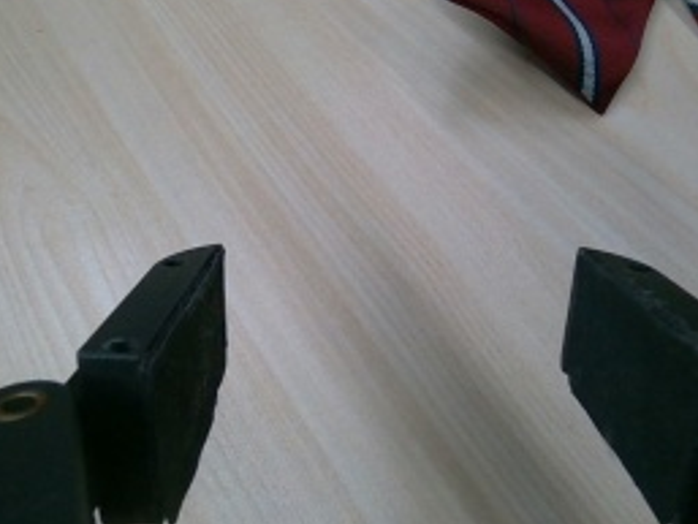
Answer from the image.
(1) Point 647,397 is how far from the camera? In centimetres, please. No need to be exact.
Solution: 8 cm
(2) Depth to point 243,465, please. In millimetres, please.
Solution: 161 mm
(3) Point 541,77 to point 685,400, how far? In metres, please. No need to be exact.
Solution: 0.13 m
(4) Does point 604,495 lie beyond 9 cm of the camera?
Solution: yes
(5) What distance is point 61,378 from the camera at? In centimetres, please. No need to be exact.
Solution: 18 cm
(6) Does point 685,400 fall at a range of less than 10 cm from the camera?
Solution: yes
